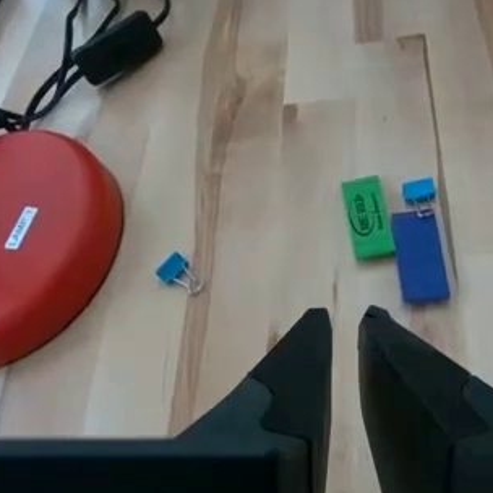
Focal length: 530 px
**Question:** Would the claim 'the blue eraser at [414, 227] sits to the left of the tiny blue clip at [172, 271] from the camera's view' be a mistake?
**Answer:** Yes.

**Question:** Seen from the camera, does reaching the tiny blue clip at [172, 271] from its left put the hand between the blue eraser at [414, 227] and the tiny blue clip at [172, 271]?
**Answer:** No.

